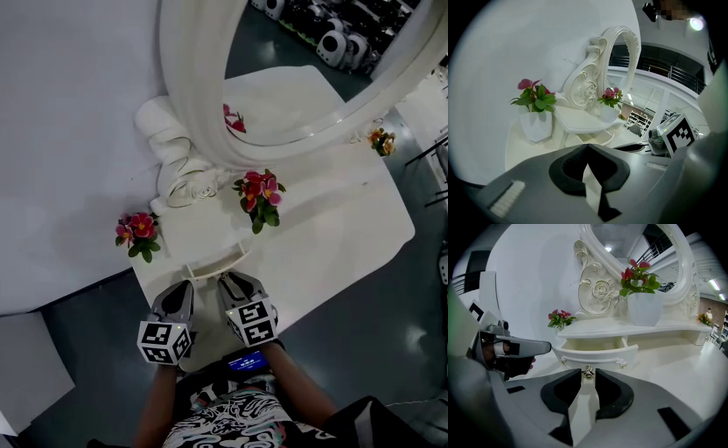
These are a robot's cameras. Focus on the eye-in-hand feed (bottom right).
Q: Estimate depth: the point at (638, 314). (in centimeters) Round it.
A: 11
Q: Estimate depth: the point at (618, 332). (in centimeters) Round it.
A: 12
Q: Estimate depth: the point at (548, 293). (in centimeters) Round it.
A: 27
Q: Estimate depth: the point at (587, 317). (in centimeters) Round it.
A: 25
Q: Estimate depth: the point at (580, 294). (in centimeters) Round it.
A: 21
